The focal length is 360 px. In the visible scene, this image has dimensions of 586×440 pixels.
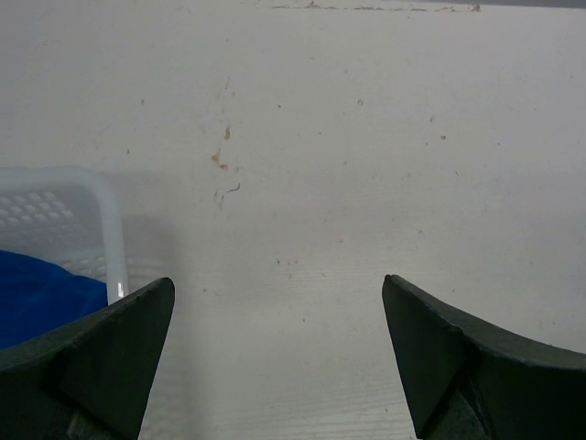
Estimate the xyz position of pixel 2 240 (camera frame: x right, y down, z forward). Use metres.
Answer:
(-0.254, 0.015, 0.302)

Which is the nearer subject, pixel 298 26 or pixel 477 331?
pixel 477 331

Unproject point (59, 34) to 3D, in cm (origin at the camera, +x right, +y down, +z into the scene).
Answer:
(-27.9, -21.9, 41.0)

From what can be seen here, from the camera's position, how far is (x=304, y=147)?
40.4cm

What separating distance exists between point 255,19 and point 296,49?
0.067 m

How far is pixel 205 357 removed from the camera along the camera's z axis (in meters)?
0.333

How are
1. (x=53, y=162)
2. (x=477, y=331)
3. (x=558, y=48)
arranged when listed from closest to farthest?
(x=477, y=331) < (x=53, y=162) < (x=558, y=48)

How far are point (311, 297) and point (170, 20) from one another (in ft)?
1.215

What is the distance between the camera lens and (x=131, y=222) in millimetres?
359

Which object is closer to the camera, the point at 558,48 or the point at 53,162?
the point at 53,162

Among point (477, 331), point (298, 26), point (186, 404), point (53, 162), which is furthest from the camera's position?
point (298, 26)

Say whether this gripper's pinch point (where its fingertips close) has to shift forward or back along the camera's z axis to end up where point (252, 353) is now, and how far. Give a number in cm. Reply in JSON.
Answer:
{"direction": "forward", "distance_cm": 19.1}

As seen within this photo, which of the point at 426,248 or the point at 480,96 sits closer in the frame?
the point at 426,248

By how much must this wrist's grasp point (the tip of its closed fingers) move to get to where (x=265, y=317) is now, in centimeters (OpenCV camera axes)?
(-2.4, 6.8, 20.1)

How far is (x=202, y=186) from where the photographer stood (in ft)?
1.239

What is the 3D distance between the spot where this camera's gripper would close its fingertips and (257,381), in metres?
0.224

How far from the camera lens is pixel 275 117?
1.344 feet

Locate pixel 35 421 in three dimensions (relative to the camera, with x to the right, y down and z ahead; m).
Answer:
(-0.051, 0.038, 0.068)

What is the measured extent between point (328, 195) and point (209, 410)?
0.787 feet

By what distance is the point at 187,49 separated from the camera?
42.2cm

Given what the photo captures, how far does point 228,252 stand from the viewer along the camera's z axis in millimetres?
362

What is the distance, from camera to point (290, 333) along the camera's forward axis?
34.7 centimetres

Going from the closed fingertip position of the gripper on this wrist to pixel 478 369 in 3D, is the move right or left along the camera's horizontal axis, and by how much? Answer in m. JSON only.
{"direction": "right", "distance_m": 0.046}

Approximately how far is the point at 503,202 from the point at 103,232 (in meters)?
0.412

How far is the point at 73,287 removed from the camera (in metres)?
0.293

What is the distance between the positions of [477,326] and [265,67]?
1.334ft

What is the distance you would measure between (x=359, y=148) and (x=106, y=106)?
286 mm
